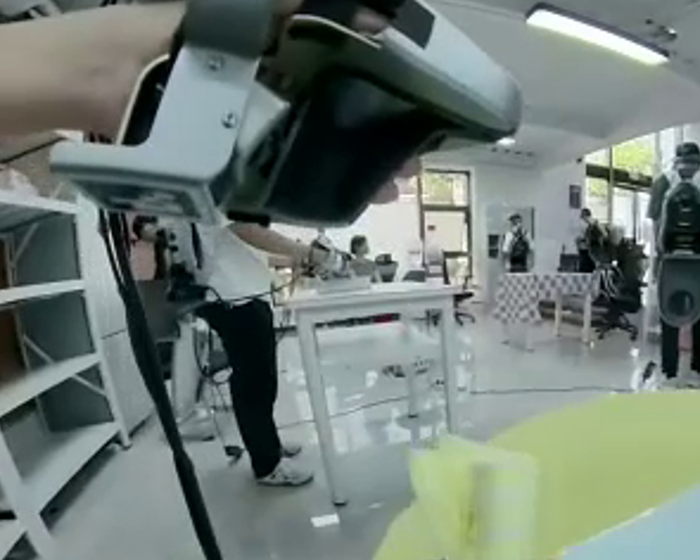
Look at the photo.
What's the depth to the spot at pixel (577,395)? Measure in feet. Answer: Roughly 6.2 feet from the viewpoint.
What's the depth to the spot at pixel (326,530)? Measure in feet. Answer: Roughly 3.6 feet from the viewpoint.
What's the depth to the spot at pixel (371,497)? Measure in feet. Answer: Roughly 4.1 feet from the viewpoint.
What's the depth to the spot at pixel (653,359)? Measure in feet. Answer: Roughly 7.7 feet from the viewpoint.
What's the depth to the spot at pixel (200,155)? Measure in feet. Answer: Roughly 0.4 feet from the viewpoint.
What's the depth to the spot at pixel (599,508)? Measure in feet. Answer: Roughly 0.5 feet from the viewpoint.
